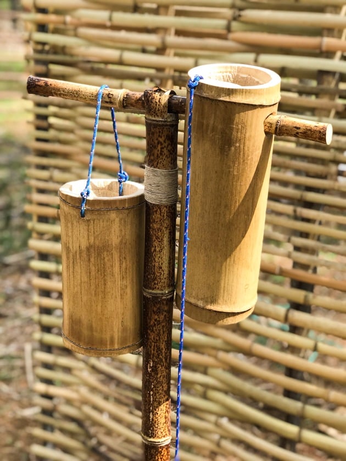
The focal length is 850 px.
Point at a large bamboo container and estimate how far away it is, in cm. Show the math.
Position in the image: (227, 189)
Endpoints: (218, 323), (235, 64)
Span in pixels = √((235 - 218)² + (323 - 64)²) = 260 px
Actual span ≈ 30.1 cm
Distance from the camera = focal length · actual span / span in pixels = 850 · 30.1 / 260 = 98.4 cm
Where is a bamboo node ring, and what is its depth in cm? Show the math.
Position in the image: (156, 440)
Endpoints: (141, 439), (170, 442)
Span in pixels = √((170 - 141)² + (442 - 439)²) = 29 px
Actual span ≈ 3.7 cm
Distance from the camera = focal length · actual span / span in pixels = 850 · 3.7 / 29 = 108.4 cm
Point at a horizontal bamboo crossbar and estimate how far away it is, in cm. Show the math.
Position in the image: (174, 107)
Endpoints: (29, 83), (330, 133)
Span in pixels = √((330 - 29)² + (133 - 83)²) = 305 px
Actual span ≈ 36.9 cm
Distance from the camera = focal length · actual span / span in pixels = 850 · 36.9 / 305 = 102.8 cm
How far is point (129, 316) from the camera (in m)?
1.076
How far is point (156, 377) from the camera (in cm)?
108.4
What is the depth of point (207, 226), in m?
0.993
